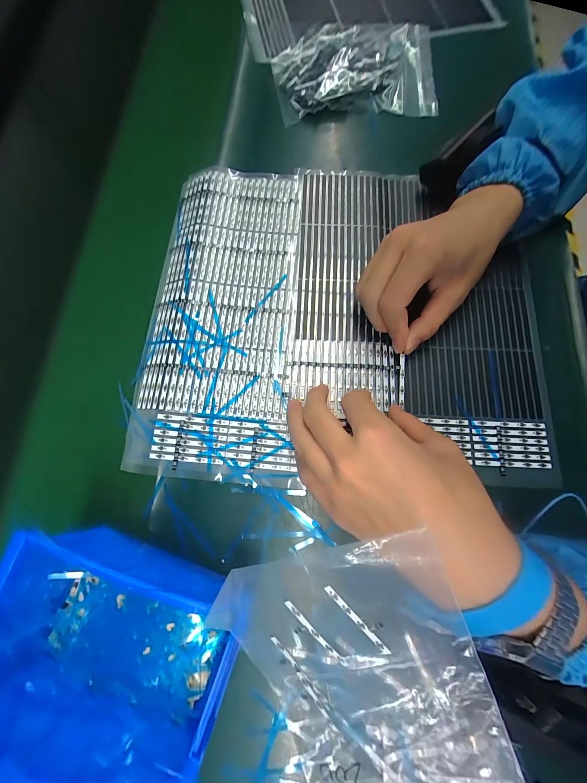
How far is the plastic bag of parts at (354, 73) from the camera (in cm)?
34.0
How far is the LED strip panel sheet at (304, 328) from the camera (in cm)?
27.8
